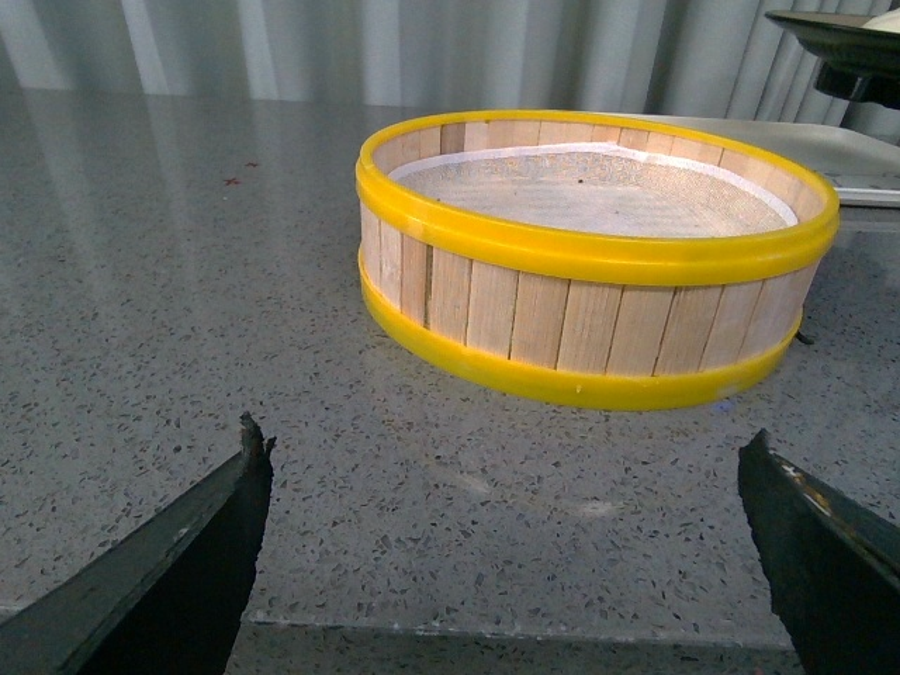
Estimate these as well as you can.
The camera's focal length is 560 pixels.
Q: By how much, and which way, is the yellow-rimmed wooden steamer basket at column 591, row 303 off to the side of the gripper?
A: 3.9 cm to the right.
Q: If the end effector travels 16 cm straight along where it's pointed, does it stop short of the yellow-rimmed wooden steamer basket at column 591, row 303?
A: No.
